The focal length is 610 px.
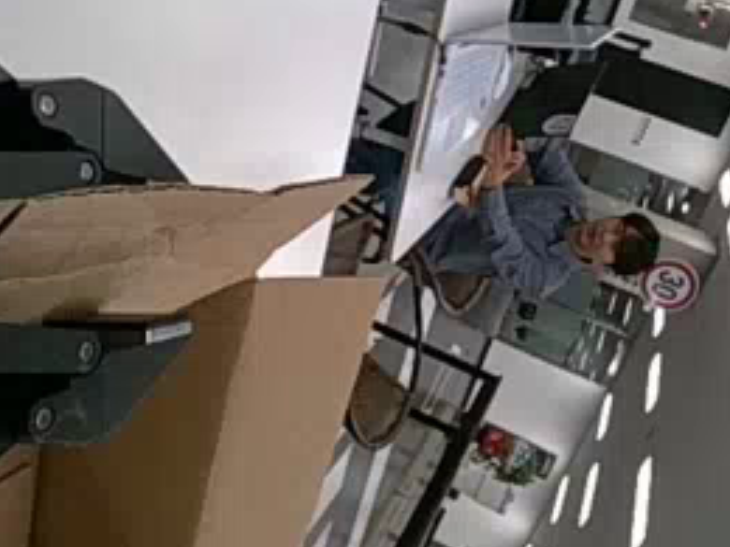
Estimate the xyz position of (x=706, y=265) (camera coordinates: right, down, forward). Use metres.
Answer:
(4.378, -0.105, 7.329)

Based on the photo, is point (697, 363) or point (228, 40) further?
point (697, 363)

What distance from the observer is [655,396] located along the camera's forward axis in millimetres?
7543

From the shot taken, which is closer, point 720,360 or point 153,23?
point 153,23

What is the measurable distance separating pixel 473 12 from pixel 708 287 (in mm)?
7312

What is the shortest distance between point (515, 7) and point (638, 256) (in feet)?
2.930

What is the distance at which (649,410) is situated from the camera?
745.3cm

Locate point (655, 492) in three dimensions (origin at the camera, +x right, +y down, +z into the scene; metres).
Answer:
(2.935, 2.222, 5.855)

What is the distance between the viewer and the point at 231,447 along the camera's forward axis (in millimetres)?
293

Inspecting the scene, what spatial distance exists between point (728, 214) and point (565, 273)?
715.2cm

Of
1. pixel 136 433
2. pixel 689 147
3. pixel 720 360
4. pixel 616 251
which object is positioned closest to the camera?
pixel 136 433

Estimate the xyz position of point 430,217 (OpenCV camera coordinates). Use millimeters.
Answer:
(150, -126, 1349)

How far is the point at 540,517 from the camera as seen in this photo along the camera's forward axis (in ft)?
32.191

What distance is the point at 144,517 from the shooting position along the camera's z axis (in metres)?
0.301

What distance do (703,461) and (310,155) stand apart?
5.596m

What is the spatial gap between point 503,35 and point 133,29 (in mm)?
875

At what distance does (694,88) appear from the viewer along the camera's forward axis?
352.12 inches

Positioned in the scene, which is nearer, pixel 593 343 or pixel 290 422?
pixel 290 422

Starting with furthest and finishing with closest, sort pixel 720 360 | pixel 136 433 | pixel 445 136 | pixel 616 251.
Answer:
pixel 720 360, pixel 616 251, pixel 445 136, pixel 136 433

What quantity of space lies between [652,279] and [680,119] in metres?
5.971

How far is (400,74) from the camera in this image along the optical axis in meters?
2.544

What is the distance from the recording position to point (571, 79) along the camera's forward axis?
1544 mm

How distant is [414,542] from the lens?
154.6cm
